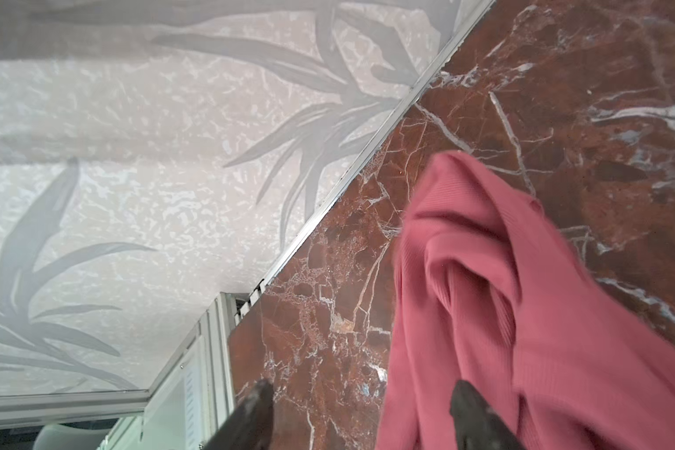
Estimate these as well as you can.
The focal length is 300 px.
(1) Check whether the red cloth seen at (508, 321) lies right of the TCP. Write 1 for yes and 0 for no.
Solution: 1
(2) How far ahead of the fingertips is the red cloth, measured along the gripper's pointing direction? Tell me briefly.
Solution: That'd be 7.2 cm.
